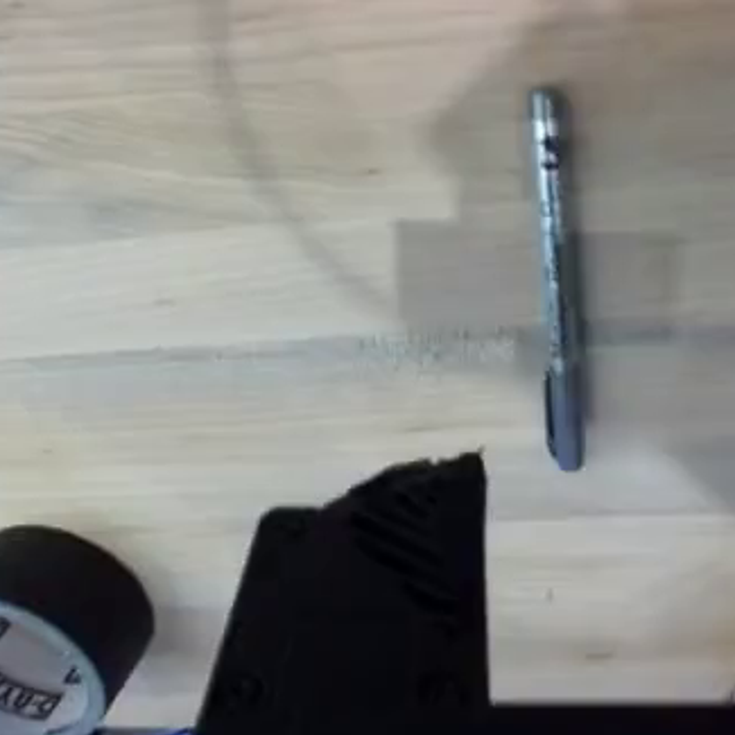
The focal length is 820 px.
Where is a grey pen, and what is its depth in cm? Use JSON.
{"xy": [548, 102], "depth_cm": 26.0}
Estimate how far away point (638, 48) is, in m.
0.256
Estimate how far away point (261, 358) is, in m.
0.328
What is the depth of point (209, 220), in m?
0.301
